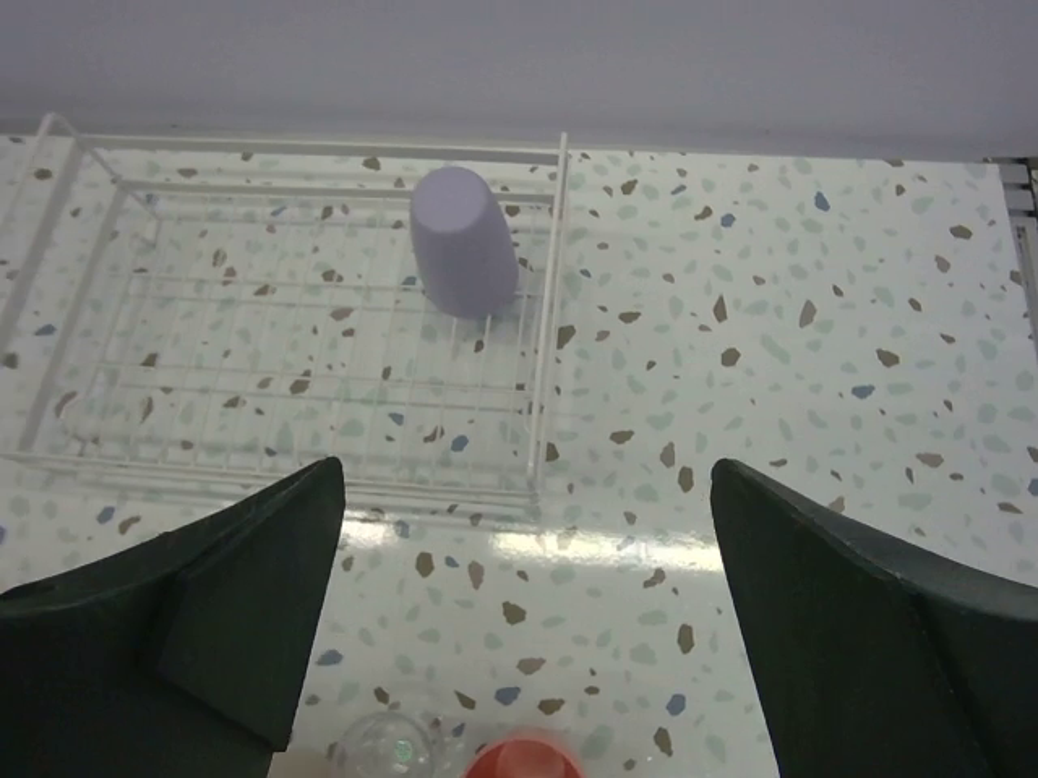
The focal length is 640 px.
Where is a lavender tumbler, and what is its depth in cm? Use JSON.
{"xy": [459, 227], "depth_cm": 41.2}
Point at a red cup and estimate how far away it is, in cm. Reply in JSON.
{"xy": [527, 752], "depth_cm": 36.3}
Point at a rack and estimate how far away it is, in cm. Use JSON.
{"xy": [224, 287], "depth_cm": 58.0}
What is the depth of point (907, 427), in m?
0.513
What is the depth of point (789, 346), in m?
0.539
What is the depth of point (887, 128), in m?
0.580
